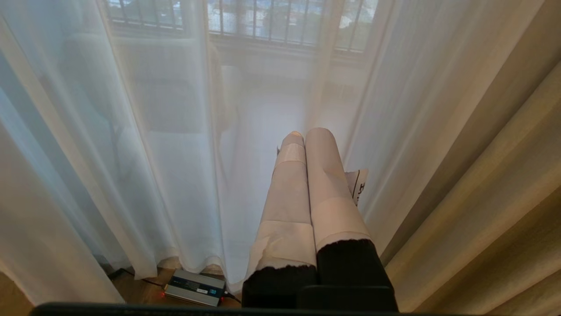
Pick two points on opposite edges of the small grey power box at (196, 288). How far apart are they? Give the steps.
Physical size ≈ 22.4 cm
Edges: (168, 281), (223, 295)
Apparent size = √((223 - 168)² + (295 - 281)²) = 57 px
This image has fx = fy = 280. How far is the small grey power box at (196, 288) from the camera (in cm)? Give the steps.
Depth = focal length · physical size / apparent size = 280 · 22.4 / 57 = 110.0 cm
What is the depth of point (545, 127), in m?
0.413
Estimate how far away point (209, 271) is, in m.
1.163
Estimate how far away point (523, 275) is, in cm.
52.7
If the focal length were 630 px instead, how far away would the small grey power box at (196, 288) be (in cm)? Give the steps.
Depth = focal length · physical size / apparent size = 630 · 22.4 / 57 = 247.6 cm
